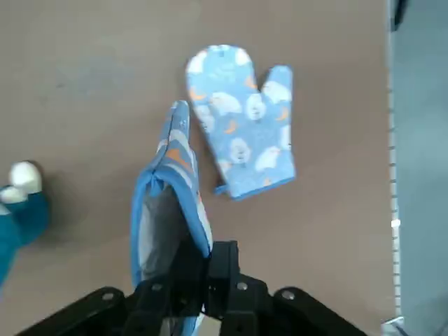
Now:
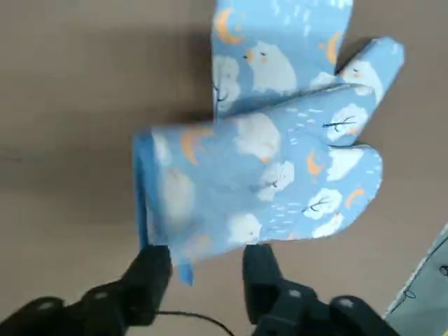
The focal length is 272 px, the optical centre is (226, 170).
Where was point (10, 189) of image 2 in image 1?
[116, 215]
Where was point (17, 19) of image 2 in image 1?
[106, 126]
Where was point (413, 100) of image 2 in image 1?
[313, 87]
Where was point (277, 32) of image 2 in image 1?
[219, 86]
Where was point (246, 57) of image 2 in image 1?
[210, 103]
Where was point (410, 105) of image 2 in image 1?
[313, 90]
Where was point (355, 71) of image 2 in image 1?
[268, 86]
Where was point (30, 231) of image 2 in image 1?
[130, 239]
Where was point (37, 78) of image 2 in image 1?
[118, 149]
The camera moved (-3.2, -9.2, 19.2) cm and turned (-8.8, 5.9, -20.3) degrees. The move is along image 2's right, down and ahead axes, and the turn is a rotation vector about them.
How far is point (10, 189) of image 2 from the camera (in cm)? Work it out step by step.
Same point in image 1: (116, 215)
Lens distortion: small
With the camera's turn undone = (116, 215) rotated by (8.8, -5.9, 20.3) degrees = (81, 127)
Shift in x = 81 - 10 = 71 px
Pixels from centre = 81 - 226 = -145 px
Depth = (focal length * move right - pixels from centre * move ahead) / shift = (272 * (-3.2) - (-145) * 19.2) / 71 = (-870.4 - (-2784)) / 71 = 1913.6 / 71 = 27.0 cm
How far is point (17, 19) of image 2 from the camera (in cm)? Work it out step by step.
Same point in image 1: (106, 126)
Lens distortion: small
With the camera's turn undone = (106, 126) rotated by (8.8, -5.9, 20.3) degrees = (98, 30)
Shift in x = 98 - 17 = 81 px
Pixels from centre = 98 - 226 = -128 px
Depth = (focal length * move right - pixels from centre * move ahead) / shift = (272 * (-3.2) - (-128) * 19.2) / 81 = (-870.4 - (-2457.6)) / 81 = 1587.2 / 81 = 19.6 cm
